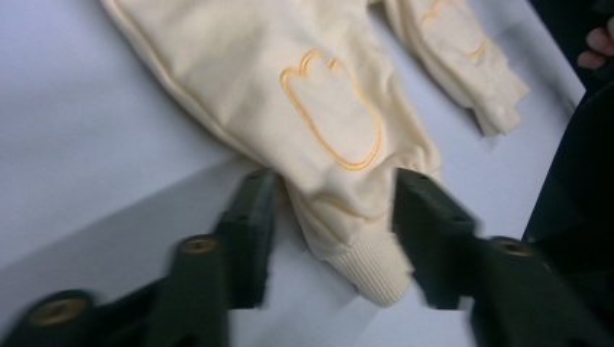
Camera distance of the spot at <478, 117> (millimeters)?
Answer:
253 millimeters from the camera.
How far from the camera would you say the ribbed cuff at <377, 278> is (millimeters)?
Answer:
About 121 millimeters.
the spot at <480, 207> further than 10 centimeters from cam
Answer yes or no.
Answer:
yes
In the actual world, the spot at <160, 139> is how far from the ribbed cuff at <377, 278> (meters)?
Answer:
Around 0.100 meters, point to point.
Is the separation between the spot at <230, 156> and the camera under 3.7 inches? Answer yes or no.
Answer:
no
